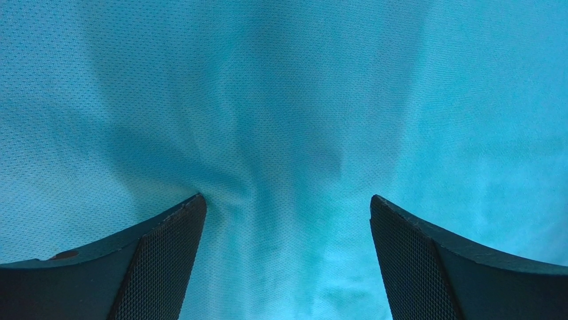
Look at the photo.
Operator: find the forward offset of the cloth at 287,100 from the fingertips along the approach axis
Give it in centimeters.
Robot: 3.0
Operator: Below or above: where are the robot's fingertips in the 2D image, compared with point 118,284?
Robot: above
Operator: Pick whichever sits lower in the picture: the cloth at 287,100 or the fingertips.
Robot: the fingertips
